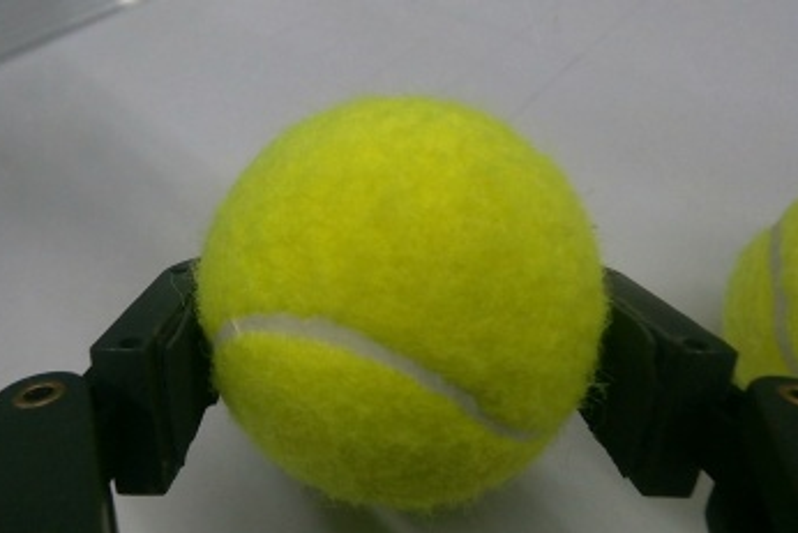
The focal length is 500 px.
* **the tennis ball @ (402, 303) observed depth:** 4.9 centimeters.
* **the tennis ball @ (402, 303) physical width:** 4.9 centimeters.
